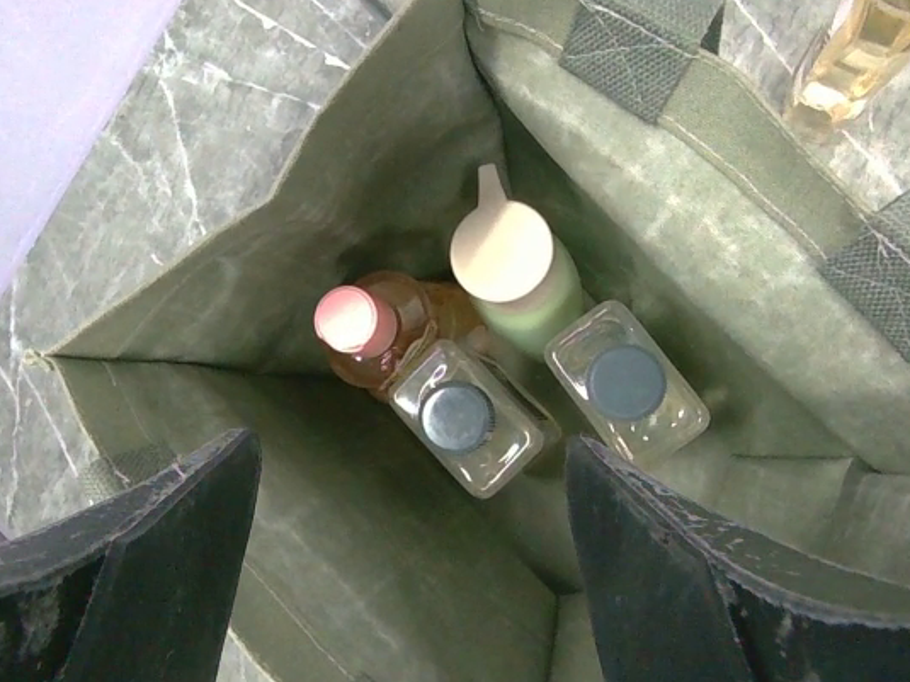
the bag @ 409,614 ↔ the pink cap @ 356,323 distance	12.9 cm.
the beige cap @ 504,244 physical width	4.5 cm.
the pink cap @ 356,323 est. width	3.8 cm.
